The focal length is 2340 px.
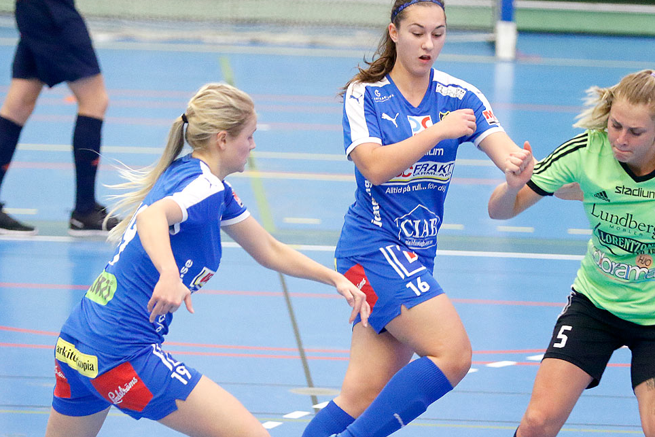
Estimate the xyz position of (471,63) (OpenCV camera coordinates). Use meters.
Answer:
(1.66, -1.78, 26.88)

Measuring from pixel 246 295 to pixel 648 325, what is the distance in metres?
5.84

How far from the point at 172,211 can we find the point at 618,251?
5.63ft

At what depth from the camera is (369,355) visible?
8035 millimetres

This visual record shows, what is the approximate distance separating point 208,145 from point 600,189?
1346mm

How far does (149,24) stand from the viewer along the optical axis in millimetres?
29467

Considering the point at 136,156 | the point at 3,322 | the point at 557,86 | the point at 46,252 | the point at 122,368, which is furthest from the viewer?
the point at 557,86

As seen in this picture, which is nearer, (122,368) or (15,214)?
(122,368)

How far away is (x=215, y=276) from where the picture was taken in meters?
13.7

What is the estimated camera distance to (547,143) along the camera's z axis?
19.6 meters

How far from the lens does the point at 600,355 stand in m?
7.48

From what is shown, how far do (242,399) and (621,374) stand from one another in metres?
2.10

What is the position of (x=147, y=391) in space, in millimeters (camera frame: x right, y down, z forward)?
(-503, 483, 6527)

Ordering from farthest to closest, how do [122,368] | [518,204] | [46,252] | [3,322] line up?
[46,252]
[3,322]
[518,204]
[122,368]

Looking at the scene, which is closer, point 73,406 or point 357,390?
point 73,406

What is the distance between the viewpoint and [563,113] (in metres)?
22.2

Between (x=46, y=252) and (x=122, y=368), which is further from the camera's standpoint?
(x=46, y=252)

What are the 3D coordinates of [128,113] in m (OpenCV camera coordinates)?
(-1.80, -0.95, 21.20)

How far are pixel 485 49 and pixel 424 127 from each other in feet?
69.4

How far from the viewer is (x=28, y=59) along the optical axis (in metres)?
14.6

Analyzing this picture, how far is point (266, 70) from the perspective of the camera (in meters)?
25.6

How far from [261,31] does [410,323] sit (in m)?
22.0

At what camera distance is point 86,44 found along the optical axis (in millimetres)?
14440
